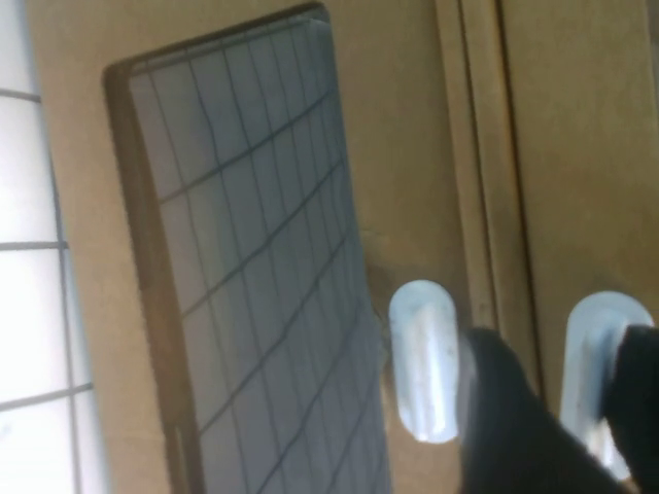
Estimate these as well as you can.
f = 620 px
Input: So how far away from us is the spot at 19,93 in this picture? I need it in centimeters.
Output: Roughly 21.0 cm.
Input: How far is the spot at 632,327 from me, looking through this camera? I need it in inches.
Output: The spot at 632,327 sits about 4.5 in away.
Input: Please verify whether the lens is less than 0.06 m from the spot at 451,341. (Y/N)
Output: N
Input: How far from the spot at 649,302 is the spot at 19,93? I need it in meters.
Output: The distance is about 0.198 m.
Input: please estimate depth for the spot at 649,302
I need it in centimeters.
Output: It's 12.7 cm away.
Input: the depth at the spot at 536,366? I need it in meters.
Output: 0.140 m or so.
